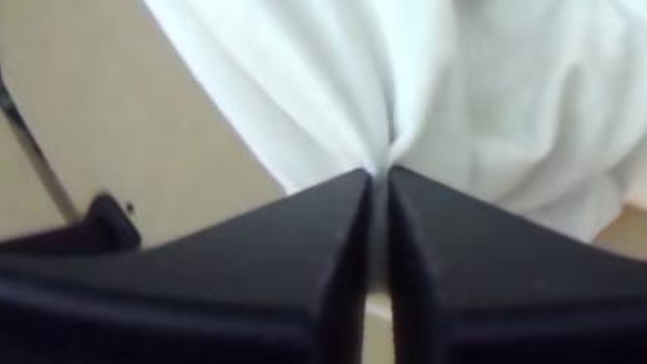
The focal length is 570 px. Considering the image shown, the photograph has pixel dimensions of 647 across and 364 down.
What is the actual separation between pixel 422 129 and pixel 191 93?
215mm

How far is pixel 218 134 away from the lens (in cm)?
30.6

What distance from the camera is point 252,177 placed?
30.2 centimetres

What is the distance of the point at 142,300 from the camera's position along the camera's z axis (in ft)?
0.14

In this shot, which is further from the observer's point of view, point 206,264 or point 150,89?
point 150,89

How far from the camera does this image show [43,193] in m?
0.39

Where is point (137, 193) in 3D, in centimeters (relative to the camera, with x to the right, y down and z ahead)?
(-11.5, 1.1, 34.2)

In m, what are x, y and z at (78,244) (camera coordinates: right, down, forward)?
(-0.158, 0.048, 0.345)

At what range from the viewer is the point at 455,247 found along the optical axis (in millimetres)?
61

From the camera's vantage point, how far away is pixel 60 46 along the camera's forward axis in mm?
352

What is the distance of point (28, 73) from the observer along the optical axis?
373 millimetres

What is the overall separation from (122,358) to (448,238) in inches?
1.50

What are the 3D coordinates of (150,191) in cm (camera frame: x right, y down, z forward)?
(-10.5, 1.0, 33.6)

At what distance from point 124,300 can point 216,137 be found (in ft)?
0.88

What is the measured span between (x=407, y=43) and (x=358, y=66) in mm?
12

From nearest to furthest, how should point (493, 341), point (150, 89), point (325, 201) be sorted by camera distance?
1. point (493, 341)
2. point (325, 201)
3. point (150, 89)

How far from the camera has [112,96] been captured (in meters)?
0.34

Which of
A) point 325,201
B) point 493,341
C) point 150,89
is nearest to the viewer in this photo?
point 493,341

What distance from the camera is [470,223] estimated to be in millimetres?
69

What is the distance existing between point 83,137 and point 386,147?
0.30 m

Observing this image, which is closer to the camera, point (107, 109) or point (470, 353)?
point (470, 353)

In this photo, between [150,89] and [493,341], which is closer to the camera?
[493,341]
